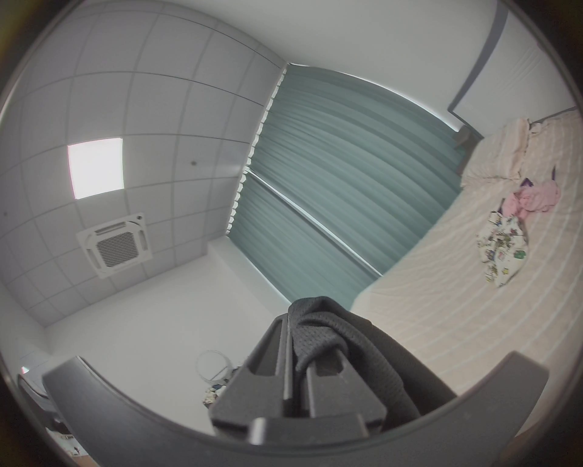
How far is the surface at (387,179) from me, looking through this camera? No need to be exact.
=> around 1.5 meters
Which is farther away in this picture, the surface at (298,104) or the surface at (380,163)?
=> the surface at (298,104)
Say which is more distant from the camera: the surface at (353,136) or the surface at (214,203).
=> the surface at (214,203)
What's the distance to the surface at (253,262) from the camera position? No need to be exact.
=> around 3.1 meters
Tell me how far into the scene the surface at (353,147) sits, measured from the camera. No need to be exact.
=> around 1.6 meters
Roughly how far is the surface at (387,179) from the surface at (353,147) in the actual scene? No need to be exact.
=> around 0.5 meters
Please compute the straight-line distance between the surface at (214,203) and the surface at (353,136). No need to be exact.
=> around 2.3 meters
